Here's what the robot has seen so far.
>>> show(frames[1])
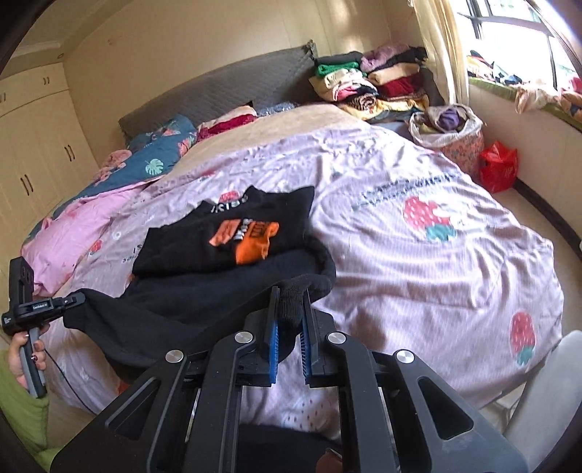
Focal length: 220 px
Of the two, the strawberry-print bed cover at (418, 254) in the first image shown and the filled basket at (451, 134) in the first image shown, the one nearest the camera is the strawberry-print bed cover.
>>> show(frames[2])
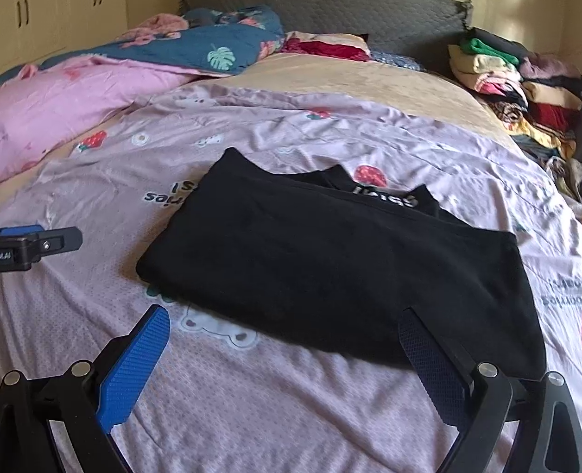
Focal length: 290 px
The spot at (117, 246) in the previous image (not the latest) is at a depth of 527 mm.
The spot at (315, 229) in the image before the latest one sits 363 mm from the camera.
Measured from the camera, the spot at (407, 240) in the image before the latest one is 297 mm away.
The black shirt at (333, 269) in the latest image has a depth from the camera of 267 mm.
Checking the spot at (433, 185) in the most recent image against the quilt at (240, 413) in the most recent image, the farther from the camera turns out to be the spot at (433, 185) in the most recent image.
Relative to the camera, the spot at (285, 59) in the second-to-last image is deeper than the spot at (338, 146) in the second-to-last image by 937 mm.
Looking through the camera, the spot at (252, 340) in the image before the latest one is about 73 mm away.
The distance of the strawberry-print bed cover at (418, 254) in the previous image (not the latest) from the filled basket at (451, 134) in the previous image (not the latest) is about 1274 mm.
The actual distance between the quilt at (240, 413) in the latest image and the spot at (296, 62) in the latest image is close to 1354 mm.
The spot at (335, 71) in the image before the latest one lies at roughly 1321 mm from the camera.
